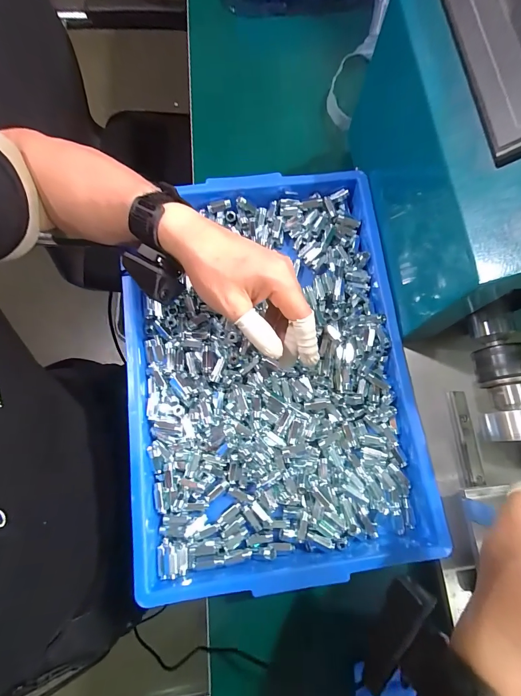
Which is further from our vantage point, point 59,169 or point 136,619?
point 136,619

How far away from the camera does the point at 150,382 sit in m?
0.350

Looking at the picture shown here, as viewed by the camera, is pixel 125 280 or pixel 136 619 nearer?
pixel 125 280

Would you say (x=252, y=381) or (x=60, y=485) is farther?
(x=252, y=381)

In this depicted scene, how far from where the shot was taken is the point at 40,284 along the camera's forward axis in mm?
1035

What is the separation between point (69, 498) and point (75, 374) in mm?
251

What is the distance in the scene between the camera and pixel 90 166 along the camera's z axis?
31.8 centimetres

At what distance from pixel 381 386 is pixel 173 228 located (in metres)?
0.255

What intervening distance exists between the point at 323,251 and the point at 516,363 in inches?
9.10

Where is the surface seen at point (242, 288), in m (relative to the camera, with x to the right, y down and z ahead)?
(-0.014, -0.048, 0.267)

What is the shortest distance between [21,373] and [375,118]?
497 millimetres

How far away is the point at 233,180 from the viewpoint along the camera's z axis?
0.389 metres

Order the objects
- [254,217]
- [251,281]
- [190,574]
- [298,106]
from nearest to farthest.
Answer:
[251,281]
[190,574]
[254,217]
[298,106]

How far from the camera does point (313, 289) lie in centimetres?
38.3

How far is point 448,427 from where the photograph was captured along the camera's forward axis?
0.400 metres

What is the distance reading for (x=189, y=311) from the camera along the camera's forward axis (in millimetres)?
372

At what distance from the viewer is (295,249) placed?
0.411 meters

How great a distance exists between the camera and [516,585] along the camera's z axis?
18.3 cm

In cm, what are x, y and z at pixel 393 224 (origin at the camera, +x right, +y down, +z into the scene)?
(16.0, -14.7, 39.8)

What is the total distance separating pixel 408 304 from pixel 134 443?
0.336 m

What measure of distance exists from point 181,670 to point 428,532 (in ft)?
3.511

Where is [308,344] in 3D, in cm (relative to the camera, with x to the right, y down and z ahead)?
(4.3, -0.3, 28.6)

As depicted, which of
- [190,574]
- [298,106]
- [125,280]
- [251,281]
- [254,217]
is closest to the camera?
[251,281]
